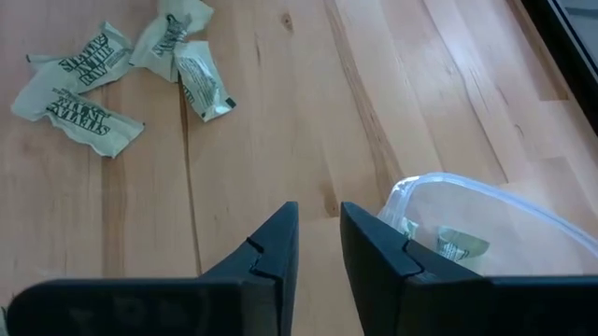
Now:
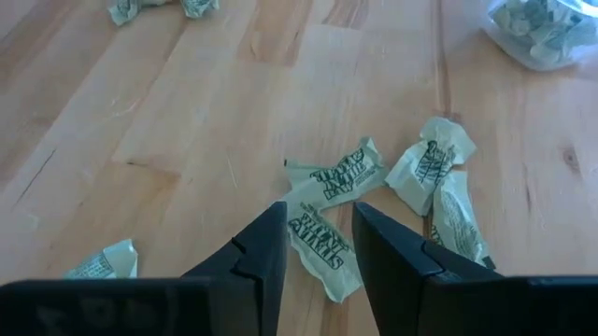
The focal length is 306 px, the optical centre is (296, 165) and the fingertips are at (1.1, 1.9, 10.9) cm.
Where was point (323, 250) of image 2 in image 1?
[88, 124]
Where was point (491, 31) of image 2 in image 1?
out of view
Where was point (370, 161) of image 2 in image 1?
[117, 44]
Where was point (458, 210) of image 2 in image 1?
[199, 69]
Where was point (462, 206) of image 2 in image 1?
[202, 66]
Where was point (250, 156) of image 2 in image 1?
out of view
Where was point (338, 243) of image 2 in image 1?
[98, 113]
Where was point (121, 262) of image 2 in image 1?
out of view
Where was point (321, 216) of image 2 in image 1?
[78, 96]
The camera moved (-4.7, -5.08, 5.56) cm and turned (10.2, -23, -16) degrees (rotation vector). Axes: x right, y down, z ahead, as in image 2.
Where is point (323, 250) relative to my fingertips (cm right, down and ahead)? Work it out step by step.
Match in image 1: (88, 124)
Lens distortion: small
Corrected for the turn = (88, 124) rotated by (-10.2, 23, 16) degrees = (245, 150)
Shift in y = 150 - 250 = -100 px
Pixels from centre = 150 - 165 = -15 px
Depth = (focal length * move down - pixels from centre * move ahead) / shift = (306 * (-5.08) - (-15) * 5.56) / (-100) = (-1554.48 - (-83.4)) / (-100) = -1471.08 / (-100) = 14.7 cm
Right of the camera = (x - centre x) * depth / focal length = (323 - 296) * 14.7 / 306 = 1.3 cm
Down from the camera = (y - centre y) * depth / focal length = (250 - 165) * 14.7 / 306 = 4.1 cm
From the fingertips = (right, down, depth) - fingertips = (1.3, 4.1, 14.7) - (1.1, 1.9, 10.9) = (0.2, 2.2, 3.8) cm
Would closing now pinch that exact spot? no
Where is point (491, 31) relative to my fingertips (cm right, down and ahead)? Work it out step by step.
Match in image 1: out of view, so can't triangulate
Depth by eye ~ 21.5 cm
Right of the camera ~ 13.9 cm
Down from the camera ~ -9.6 cm
From the fingertips = (right, down, depth) - fingertips = (13.9, -9.6, 21.5) - (1.1, 1.9, 10.9) = (12.8, -11.5, 10.6) cm
Would closing now pinch that exact spot? no
